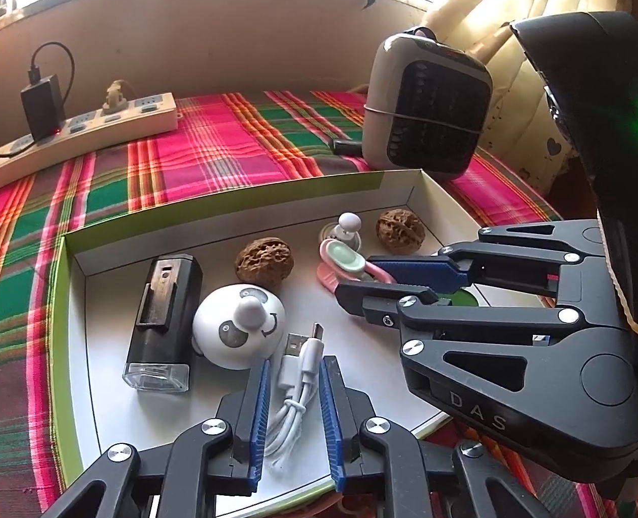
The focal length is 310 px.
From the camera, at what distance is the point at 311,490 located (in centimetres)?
7.5

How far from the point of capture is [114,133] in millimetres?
252

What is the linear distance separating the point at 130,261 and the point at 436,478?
17.6 centimetres

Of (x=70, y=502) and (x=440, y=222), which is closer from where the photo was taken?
(x=70, y=502)

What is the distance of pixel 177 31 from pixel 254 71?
145mm

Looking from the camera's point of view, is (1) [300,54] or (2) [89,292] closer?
(2) [89,292]

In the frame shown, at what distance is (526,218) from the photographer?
0.976 ft

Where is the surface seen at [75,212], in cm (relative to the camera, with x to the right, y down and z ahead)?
(-18.5, -4.1, 18.4)

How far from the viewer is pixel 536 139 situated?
25.75 inches

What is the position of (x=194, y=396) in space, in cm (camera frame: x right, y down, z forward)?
(-5.3, 5.9, 11.7)

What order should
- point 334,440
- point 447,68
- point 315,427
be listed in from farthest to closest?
point 447,68, point 315,427, point 334,440

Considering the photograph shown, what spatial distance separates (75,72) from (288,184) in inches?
17.20

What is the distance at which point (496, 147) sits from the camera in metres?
0.632

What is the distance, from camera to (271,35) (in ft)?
1.316

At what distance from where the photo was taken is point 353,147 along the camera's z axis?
0.293 m

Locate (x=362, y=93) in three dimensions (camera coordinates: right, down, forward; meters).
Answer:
(0.082, -0.298, 0.498)

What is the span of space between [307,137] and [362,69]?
0.987ft

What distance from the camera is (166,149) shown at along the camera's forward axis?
0.257 metres

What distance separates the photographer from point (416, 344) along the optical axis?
3.69 inches

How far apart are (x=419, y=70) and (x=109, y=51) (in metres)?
0.429

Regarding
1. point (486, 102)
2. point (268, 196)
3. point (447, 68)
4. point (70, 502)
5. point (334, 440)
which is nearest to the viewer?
point (70, 502)

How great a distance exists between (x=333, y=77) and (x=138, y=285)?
49.5 centimetres

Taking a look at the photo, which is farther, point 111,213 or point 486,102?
point 486,102
